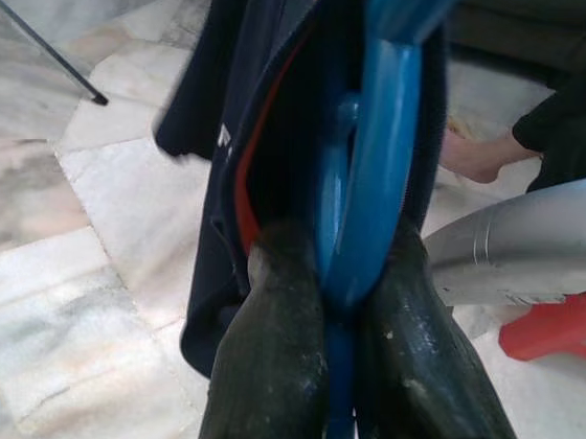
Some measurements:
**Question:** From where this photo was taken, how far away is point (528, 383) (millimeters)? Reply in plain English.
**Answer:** 892 mm or so.

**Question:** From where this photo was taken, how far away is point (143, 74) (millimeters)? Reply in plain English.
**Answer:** 1168 mm or so.

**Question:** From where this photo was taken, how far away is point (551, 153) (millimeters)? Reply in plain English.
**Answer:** 693 mm or so.

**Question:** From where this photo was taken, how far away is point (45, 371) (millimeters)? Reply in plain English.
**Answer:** 772 mm or so.

